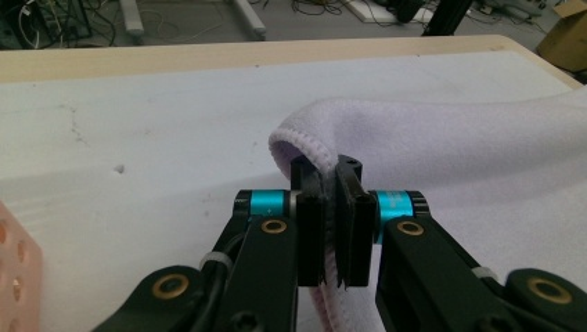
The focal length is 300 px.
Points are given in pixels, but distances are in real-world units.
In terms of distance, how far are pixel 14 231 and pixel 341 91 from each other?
235mm

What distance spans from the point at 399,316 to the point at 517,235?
173 mm

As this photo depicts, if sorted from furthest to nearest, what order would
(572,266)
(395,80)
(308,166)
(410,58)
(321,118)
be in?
1. (410,58)
2. (395,80)
3. (572,266)
4. (321,118)
5. (308,166)

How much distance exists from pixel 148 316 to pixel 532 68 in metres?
0.518

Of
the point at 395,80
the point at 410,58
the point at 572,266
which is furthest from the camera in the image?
the point at 410,58

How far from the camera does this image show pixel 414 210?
8.0cm

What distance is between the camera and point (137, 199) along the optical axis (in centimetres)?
16.4

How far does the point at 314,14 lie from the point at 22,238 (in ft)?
6.719

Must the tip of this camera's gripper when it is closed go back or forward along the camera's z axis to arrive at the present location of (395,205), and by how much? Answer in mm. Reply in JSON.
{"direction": "back", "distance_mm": 33}

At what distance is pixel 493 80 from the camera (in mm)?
351

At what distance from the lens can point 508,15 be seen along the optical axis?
2712 millimetres

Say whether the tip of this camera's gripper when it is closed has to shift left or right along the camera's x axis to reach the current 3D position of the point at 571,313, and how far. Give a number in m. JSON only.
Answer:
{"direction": "right", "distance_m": 0.035}

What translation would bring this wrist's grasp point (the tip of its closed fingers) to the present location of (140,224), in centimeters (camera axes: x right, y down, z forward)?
(-8.9, 2.3, 4.2)

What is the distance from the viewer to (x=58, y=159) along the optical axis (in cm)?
17.0

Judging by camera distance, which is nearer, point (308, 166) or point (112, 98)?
point (308, 166)

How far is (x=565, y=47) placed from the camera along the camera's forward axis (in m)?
2.076

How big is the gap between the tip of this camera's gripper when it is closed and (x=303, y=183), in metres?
0.026

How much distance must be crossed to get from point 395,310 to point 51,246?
15.4 cm

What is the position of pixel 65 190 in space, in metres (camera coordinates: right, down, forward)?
(-0.122, 0.013, 0.159)

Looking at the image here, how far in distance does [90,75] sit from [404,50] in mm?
326

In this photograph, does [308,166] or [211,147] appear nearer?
[308,166]

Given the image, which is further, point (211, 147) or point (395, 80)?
point (395, 80)

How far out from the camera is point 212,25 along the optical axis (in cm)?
158.0

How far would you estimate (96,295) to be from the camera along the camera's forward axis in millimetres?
131

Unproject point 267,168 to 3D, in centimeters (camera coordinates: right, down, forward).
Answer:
(-1.7, 0.1, 19.7)

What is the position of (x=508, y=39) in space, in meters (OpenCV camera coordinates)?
(0.347, -0.205, 0.481)

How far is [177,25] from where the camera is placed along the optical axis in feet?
4.953
